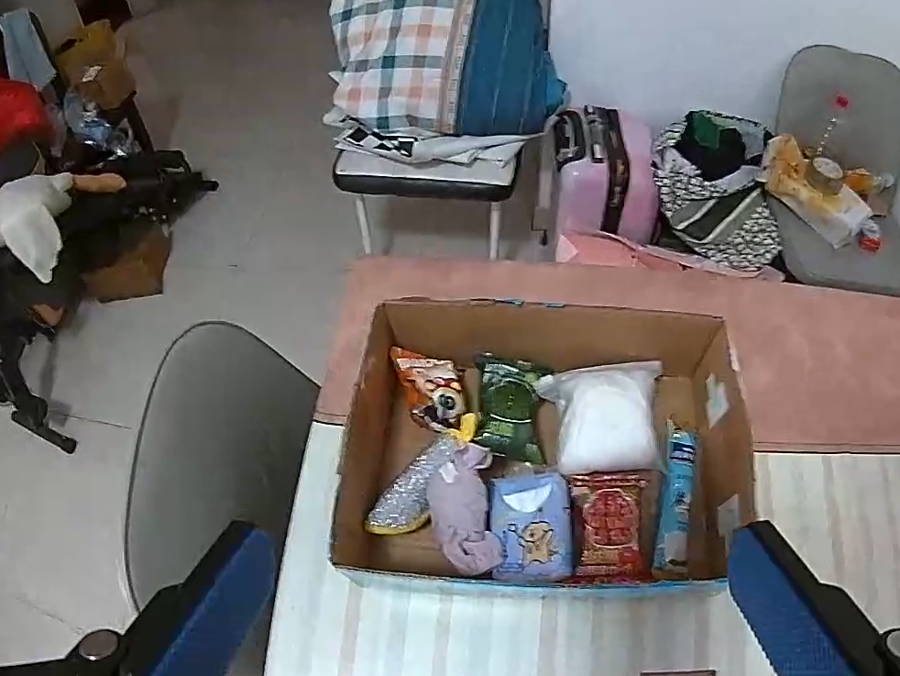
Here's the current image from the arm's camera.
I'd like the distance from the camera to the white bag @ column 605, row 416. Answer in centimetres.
That's 51.6 cm.
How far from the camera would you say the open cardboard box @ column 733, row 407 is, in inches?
I'd say 19.0 in.
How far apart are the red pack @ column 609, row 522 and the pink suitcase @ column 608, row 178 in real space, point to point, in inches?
Around 34.3 in, point to point.
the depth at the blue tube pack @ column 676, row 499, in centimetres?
Depth: 49.6 cm.
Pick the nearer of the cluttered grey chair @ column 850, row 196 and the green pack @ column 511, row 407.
I'd say the green pack.
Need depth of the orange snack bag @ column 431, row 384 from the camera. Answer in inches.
Depth: 21.4 in.
